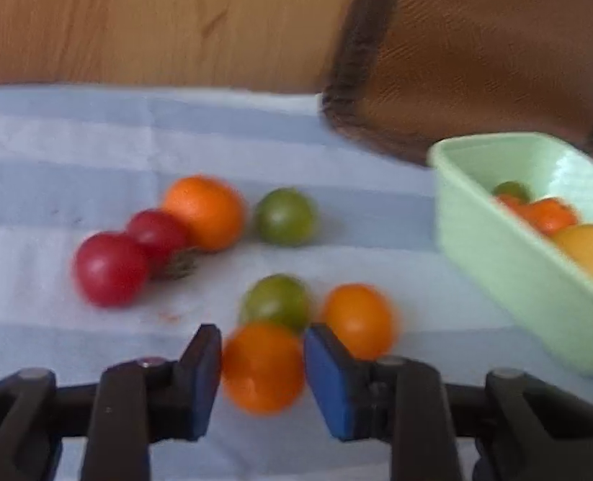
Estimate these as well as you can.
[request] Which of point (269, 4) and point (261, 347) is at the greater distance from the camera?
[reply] Point (269, 4)
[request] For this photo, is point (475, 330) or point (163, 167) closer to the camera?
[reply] Point (475, 330)
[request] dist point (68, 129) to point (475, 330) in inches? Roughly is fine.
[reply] About 10 in
